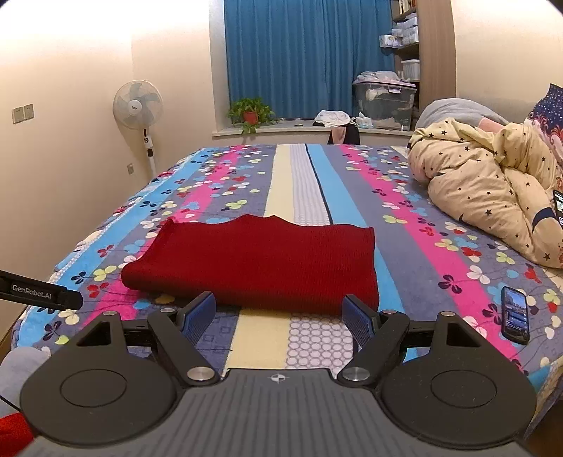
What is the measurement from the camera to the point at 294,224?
68.5cm

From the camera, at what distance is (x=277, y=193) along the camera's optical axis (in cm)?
96.9

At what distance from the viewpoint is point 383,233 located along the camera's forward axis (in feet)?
2.281

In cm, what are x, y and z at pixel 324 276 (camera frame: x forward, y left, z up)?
(49.8, -8.8, -7.8)

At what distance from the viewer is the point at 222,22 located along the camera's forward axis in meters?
2.064

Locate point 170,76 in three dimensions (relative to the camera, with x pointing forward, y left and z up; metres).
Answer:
(1.863, 0.946, 1.392)

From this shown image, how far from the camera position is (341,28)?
2.130 m

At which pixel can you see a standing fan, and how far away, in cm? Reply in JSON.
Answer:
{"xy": [139, 105], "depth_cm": 171.7}

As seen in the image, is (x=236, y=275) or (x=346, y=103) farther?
(x=346, y=103)

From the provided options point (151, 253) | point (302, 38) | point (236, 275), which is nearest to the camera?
point (236, 275)

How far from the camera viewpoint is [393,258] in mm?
591

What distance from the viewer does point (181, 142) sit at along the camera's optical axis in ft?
7.162

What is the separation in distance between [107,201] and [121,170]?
1.086 feet

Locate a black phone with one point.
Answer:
(516, 318)

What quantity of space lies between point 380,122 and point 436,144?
1.538m

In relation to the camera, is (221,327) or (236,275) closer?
(221,327)

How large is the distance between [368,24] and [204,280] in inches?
122.18

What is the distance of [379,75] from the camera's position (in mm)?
2015

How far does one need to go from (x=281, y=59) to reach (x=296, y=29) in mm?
401

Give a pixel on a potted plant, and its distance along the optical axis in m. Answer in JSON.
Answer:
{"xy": [251, 114], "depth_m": 2.255}

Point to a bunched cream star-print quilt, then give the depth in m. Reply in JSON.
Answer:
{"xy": [493, 197], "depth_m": 0.621}
